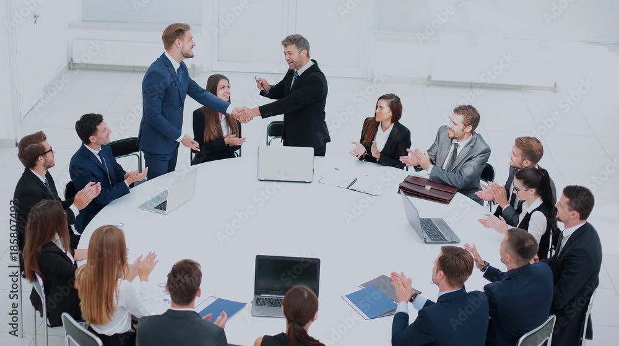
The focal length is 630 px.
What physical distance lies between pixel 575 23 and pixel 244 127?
5.33m

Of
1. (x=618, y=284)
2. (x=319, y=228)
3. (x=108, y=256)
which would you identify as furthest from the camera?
(x=618, y=284)

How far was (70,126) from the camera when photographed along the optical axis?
7.52m

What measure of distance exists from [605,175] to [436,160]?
2.86 meters

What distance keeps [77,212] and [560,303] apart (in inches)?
122

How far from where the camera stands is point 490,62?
9.48 meters

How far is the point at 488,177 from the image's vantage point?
204 inches

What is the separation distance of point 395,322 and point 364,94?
6473 mm

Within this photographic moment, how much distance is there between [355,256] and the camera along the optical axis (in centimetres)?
384

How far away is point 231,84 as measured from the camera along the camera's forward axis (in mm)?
9359

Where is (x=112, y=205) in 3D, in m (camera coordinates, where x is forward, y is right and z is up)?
(4.31, -1.35, -0.23)

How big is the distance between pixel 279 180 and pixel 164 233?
1.16 m

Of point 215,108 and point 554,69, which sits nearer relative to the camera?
point 215,108

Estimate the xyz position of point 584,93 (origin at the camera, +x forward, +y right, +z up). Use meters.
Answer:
(9.55, 4.18, 1.21)

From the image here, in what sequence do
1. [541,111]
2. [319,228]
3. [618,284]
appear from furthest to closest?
[541,111], [618,284], [319,228]

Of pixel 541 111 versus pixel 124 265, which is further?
pixel 541 111

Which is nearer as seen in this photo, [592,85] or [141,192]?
[141,192]

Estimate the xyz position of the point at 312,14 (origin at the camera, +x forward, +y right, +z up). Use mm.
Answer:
(9617, 43, 2428)

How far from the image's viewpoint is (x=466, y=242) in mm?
4020

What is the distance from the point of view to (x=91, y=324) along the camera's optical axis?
3.18 metres

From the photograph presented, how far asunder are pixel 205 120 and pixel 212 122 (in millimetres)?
64

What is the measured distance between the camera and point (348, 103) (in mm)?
8859

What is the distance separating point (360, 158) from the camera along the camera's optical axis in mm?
5324
